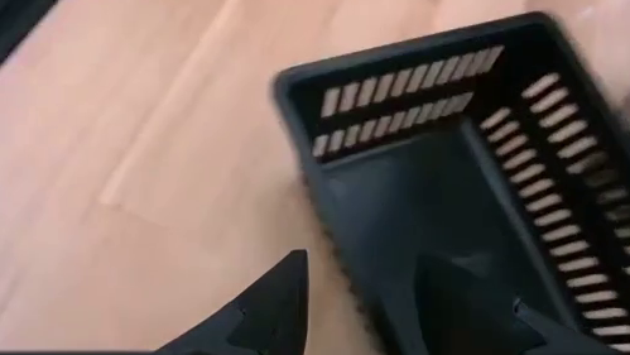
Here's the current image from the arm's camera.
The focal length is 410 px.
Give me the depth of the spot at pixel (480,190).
17.6 cm.

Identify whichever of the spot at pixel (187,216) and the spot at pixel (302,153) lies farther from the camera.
The spot at pixel (187,216).

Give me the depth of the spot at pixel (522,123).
16.6 cm.

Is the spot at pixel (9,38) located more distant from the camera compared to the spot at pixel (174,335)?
Yes.

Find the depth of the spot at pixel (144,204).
14.7 cm.

